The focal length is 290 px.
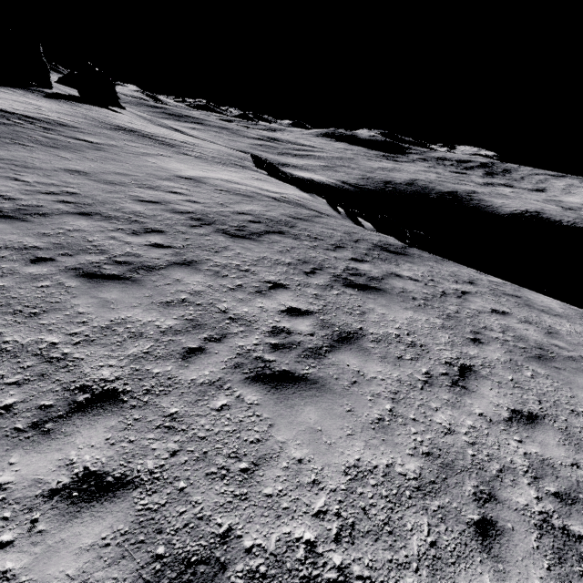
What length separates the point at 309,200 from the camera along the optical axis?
1773 centimetres

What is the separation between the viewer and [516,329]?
721 centimetres

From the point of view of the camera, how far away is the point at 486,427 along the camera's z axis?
4.27 m

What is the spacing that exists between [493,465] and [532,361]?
3478 millimetres

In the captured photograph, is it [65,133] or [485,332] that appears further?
[65,133]

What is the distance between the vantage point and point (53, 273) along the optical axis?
556 centimetres

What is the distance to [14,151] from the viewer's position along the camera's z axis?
40.7 feet

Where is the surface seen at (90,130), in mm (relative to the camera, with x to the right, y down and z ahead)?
(-14503, -11609, 21047)

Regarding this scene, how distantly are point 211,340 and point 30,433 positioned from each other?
2.35 metres

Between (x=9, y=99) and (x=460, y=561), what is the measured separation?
37295mm

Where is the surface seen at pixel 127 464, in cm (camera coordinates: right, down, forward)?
(-166, 175, 296)

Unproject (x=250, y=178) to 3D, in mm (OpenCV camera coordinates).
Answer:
(-2715, -7429, 19094)

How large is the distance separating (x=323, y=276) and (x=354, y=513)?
551 cm

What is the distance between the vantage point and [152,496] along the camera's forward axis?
2.75 meters

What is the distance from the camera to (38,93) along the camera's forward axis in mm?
33531

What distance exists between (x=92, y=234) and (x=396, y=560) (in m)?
8.52

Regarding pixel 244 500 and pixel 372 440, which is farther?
pixel 372 440

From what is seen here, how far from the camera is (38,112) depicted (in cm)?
2202

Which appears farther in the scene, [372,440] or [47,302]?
[47,302]

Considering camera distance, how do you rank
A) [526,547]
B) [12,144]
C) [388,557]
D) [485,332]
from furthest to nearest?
[12,144]
[485,332]
[526,547]
[388,557]

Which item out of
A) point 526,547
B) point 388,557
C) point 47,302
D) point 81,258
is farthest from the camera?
point 81,258

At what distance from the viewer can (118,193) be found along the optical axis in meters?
10.7

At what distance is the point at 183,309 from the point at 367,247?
294 inches
